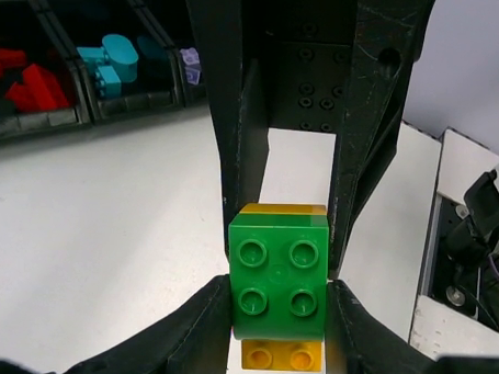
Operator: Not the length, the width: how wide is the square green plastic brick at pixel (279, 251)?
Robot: 3.0 cm
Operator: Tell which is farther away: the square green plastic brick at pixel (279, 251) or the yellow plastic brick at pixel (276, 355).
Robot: the yellow plastic brick
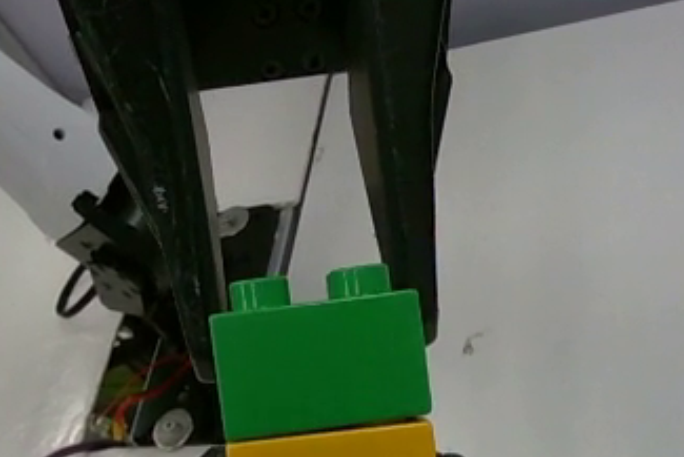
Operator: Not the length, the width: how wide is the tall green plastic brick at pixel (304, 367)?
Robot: 1.9 cm
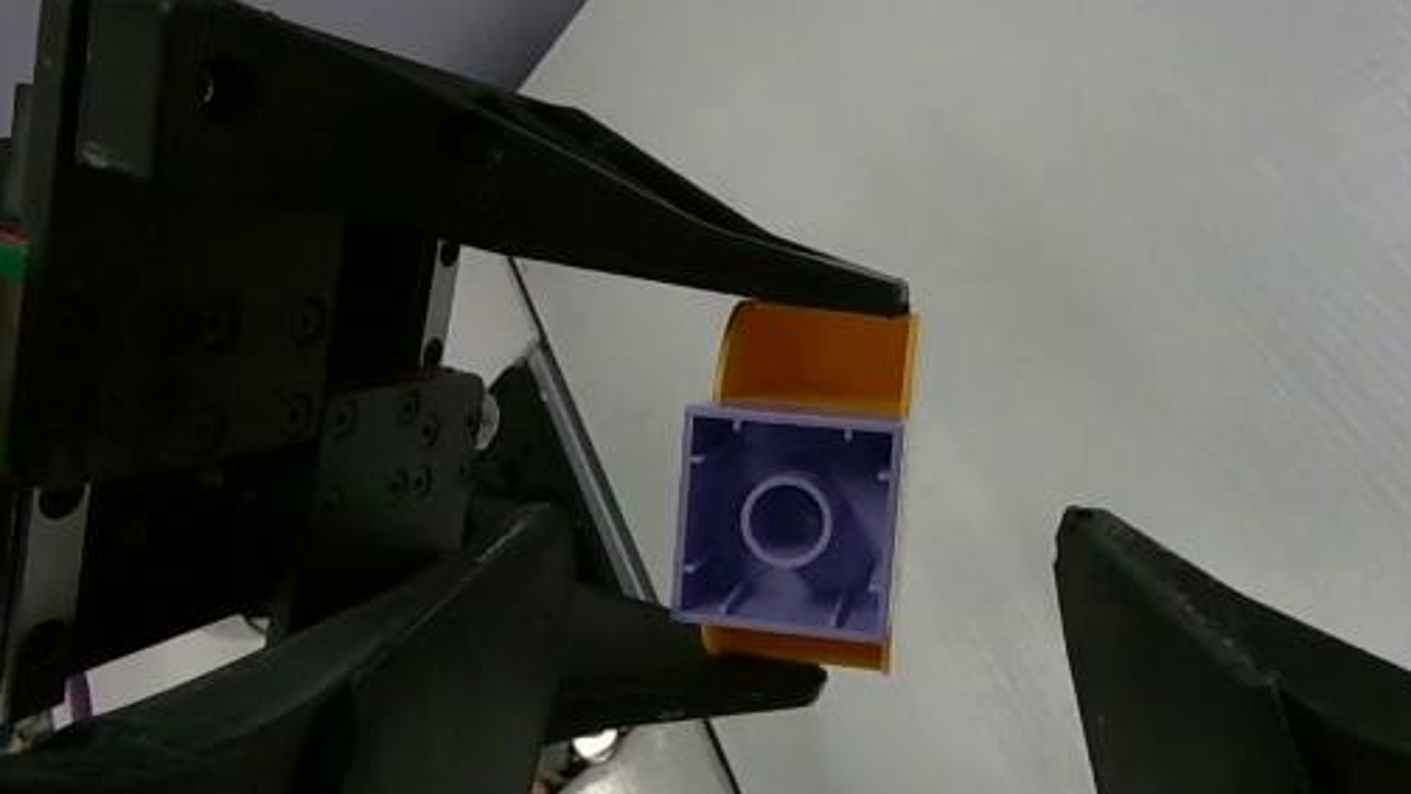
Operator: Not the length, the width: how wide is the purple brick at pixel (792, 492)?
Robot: 3.1 cm
